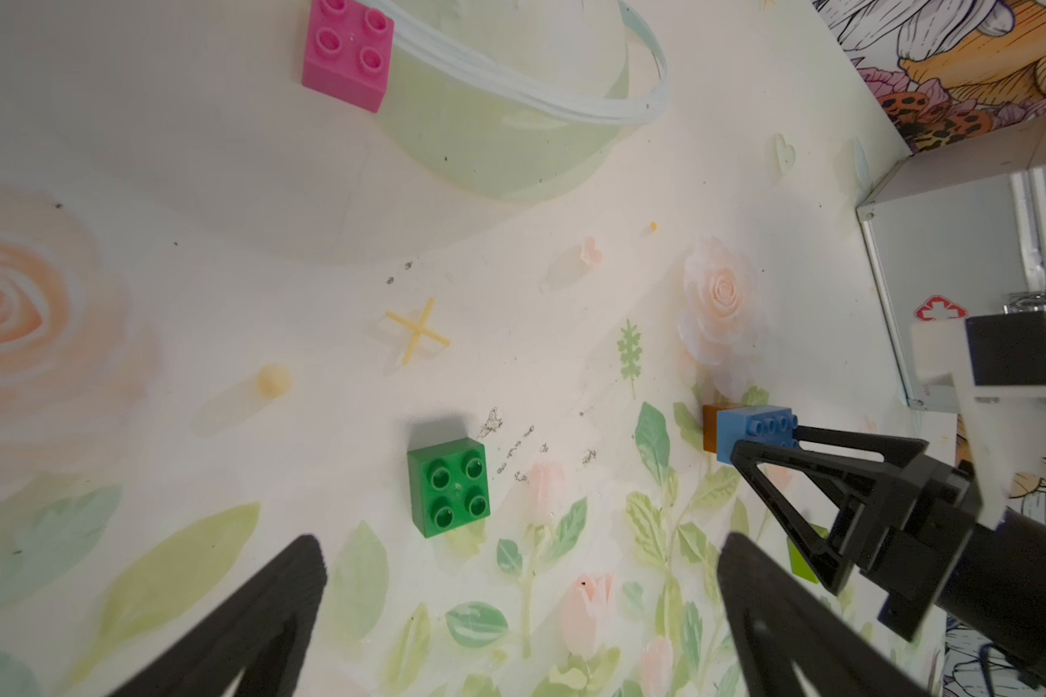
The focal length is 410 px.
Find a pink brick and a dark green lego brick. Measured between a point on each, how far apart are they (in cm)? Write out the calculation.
Pink brick: at (349, 30), depth ≈ 16.7 cm
Dark green lego brick: at (446, 467), depth ≈ 17.8 cm
Offset in the image plane ≈ 17.5 cm
Depth offset = 17.8 - 16.7 = 1.1 cm
Straight-line distance = sqrt(offset in the image plane^2 + depth offset^2) = sqrt(17.5^2 + 1.1^2) = 17.5 cm
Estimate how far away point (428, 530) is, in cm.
17.6
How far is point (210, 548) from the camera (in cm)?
15.4
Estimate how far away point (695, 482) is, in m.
0.296
